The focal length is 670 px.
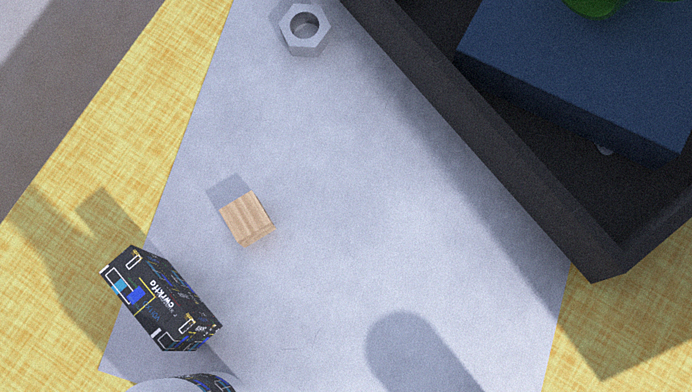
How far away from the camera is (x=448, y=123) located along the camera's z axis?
0.553 m

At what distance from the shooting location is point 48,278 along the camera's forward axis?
1.778ft

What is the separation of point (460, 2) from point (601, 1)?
0.117 meters

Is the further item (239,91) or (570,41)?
(239,91)

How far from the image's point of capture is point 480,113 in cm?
47.5

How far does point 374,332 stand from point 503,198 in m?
0.147

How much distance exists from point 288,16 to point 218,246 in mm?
198

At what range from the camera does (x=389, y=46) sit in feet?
1.797

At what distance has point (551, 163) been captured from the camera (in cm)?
53.8

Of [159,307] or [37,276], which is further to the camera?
[37,276]

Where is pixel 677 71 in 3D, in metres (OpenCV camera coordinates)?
(0.246, -0.092, 0.496)

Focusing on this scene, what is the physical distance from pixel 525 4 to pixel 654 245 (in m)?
0.204

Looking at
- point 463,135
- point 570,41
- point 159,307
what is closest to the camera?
point 159,307

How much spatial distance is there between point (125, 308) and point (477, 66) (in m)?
0.335

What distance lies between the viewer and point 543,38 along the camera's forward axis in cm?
50.7

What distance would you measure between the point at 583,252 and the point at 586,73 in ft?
0.436

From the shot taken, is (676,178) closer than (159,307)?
No

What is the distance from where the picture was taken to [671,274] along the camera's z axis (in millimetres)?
519

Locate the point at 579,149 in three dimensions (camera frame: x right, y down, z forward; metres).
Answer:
(0.188, -0.037, 0.539)

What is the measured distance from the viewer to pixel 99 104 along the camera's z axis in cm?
57.4

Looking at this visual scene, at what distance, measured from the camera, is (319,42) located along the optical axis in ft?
1.815

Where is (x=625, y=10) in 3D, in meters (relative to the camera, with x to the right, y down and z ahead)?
(0.212, -0.141, 0.509)

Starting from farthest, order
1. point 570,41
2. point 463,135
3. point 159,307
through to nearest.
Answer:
1. point 463,135
2. point 570,41
3. point 159,307
